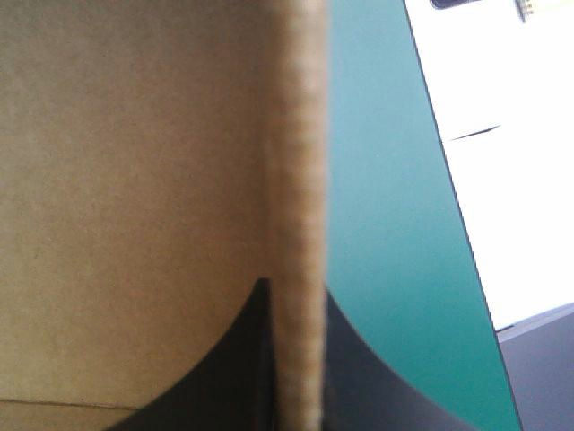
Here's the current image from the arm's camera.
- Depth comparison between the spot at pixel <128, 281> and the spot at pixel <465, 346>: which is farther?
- The spot at pixel <465, 346> is more distant.
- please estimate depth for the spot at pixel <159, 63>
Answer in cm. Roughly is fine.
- The camera is 13 centimetres from the spot at pixel <159, 63>.
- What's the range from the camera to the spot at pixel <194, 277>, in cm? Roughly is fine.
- Close to 15 centimetres.
